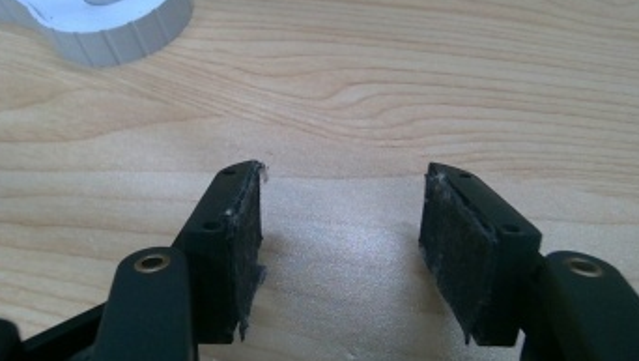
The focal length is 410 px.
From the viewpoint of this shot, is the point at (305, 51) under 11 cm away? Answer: no
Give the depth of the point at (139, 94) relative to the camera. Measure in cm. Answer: roughly 14.3 cm
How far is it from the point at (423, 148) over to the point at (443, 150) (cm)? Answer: roughly 0.6 cm
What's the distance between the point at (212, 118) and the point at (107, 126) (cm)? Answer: roughly 3.6 cm
